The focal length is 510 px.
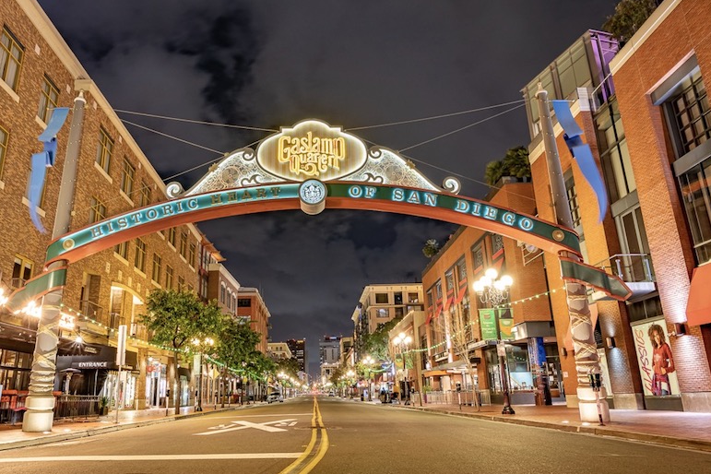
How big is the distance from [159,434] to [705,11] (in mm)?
22832

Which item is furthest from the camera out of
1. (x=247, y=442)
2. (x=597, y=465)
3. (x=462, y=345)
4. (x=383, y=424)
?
(x=462, y=345)

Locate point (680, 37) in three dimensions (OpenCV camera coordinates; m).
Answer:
(12.23, -7.58, 20.50)

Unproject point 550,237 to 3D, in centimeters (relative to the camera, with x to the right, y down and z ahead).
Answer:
(646, 1, 1779)

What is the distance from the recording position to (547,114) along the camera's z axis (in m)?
18.1

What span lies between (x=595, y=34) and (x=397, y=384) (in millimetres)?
40258

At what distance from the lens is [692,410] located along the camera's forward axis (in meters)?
19.8

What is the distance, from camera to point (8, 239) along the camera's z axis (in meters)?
19.7

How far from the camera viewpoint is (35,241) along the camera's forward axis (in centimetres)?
2178

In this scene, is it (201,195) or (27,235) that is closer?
(201,195)

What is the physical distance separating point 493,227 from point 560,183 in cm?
268

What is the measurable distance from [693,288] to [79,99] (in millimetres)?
22716

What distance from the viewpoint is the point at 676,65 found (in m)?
20.8

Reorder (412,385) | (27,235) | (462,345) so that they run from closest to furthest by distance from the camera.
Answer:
(27,235)
(462,345)
(412,385)

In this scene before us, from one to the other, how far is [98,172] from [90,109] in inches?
143

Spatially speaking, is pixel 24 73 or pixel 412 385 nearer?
pixel 24 73

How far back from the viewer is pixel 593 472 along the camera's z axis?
675cm

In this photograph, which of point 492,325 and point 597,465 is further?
point 492,325

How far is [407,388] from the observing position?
50.0 m

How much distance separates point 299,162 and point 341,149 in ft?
5.47

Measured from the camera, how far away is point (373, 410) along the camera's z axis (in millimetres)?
31624

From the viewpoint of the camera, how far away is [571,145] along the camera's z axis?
1816 centimetres

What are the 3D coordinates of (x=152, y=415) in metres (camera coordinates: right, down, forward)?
(-10.61, 9.30, 26.00)
